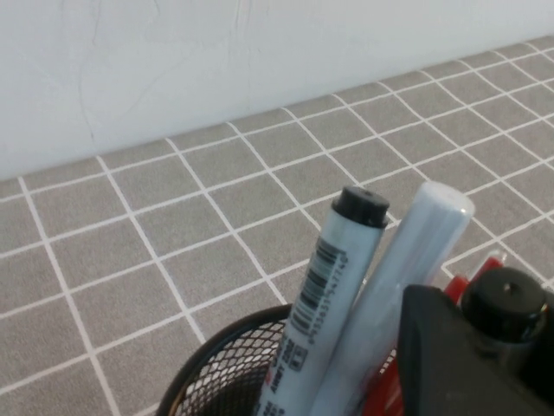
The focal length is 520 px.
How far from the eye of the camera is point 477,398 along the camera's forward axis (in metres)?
0.075

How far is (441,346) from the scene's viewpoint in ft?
0.293

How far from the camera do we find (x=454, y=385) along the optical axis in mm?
79

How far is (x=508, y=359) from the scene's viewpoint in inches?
4.22

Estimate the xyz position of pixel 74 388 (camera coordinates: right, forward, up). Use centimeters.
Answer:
(-13.0, 33.9, -11.2)

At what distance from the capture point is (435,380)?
0.264 ft

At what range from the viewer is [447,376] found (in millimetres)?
81

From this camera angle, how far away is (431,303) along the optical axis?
0.105 m

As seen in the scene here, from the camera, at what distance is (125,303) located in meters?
0.388

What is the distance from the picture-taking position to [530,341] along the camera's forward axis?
100mm
